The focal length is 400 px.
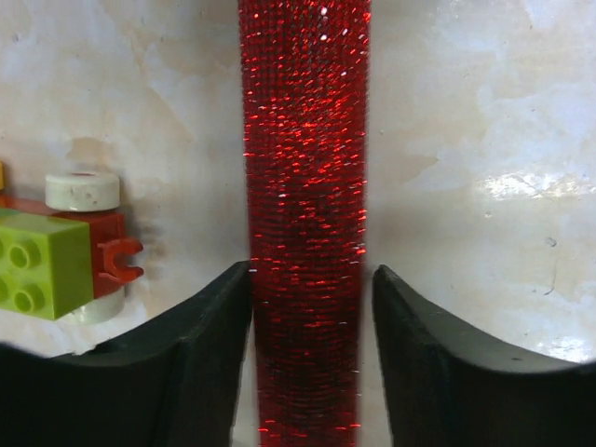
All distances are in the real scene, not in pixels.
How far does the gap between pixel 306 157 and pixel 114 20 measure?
11.1 centimetres

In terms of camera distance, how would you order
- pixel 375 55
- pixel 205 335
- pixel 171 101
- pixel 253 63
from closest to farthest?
pixel 205 335
pixel 253 63
pixel 375 55
pixel 171 101

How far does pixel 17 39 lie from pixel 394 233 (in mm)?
181

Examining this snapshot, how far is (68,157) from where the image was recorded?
18.3cm

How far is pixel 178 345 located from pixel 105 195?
0.106m

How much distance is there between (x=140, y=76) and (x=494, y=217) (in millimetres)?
148

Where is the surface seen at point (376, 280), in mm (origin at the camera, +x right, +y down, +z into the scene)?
(27, 19, 136)

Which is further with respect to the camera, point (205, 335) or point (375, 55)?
point (375, 55)

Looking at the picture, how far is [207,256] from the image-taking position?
0.174m

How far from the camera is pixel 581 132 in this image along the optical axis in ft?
0.414

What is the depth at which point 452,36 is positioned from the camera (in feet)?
0.430

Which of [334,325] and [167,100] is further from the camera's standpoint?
[167,100]

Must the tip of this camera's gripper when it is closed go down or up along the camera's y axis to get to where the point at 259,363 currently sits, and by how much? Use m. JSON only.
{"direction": "down", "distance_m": 0.027}

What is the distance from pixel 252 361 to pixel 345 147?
0.110 metres

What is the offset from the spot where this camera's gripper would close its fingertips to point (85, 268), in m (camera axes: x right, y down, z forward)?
(-0.084, -0.002, 0.003)

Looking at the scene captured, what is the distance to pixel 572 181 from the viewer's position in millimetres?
130

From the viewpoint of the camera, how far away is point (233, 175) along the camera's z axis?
0.533 feet

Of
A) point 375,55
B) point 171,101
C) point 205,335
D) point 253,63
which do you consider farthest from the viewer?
point 171,101

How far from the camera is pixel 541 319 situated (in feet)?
0.465

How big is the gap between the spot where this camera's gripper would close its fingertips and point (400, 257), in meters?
0.035

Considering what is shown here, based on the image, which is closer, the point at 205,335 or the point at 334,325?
the point at 205,335

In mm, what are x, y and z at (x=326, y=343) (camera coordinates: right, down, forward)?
(9, 37, 124)

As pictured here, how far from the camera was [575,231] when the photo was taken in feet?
0.436

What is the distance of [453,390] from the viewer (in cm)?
6.3

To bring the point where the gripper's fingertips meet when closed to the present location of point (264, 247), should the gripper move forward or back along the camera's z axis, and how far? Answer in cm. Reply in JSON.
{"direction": "back", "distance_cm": 2.7}

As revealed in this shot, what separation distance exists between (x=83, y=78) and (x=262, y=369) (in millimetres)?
141

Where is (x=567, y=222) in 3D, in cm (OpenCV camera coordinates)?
(9.1, 0.0, 13.3)
